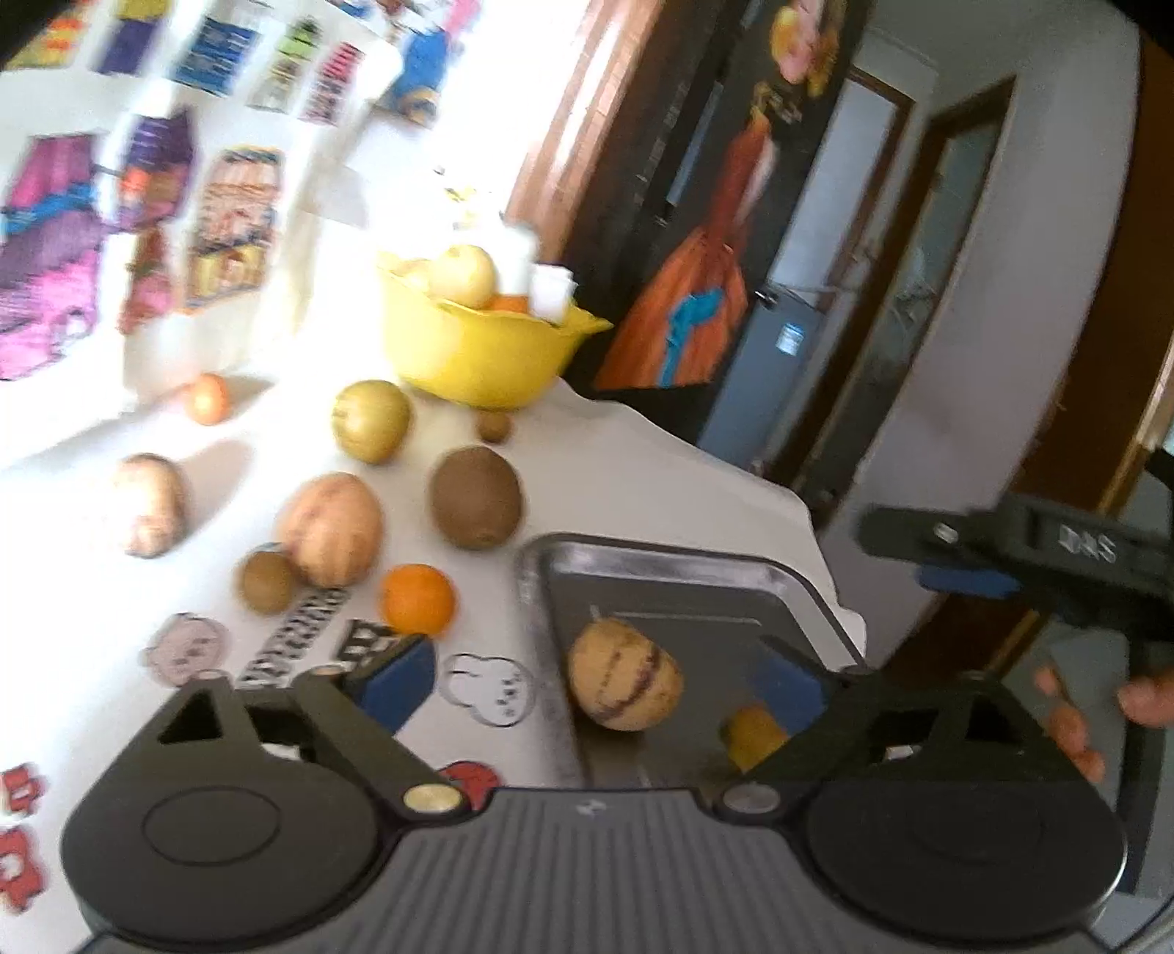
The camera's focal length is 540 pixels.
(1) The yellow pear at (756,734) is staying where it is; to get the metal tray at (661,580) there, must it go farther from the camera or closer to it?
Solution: Closer.
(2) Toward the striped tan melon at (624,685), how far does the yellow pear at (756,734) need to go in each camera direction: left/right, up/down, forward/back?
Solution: 2.3 inches left, 1.1 inches up and 0.3 inches back.
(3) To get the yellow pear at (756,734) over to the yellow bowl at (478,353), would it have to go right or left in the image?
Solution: Left.
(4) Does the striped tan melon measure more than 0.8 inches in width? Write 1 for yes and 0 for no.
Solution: 1
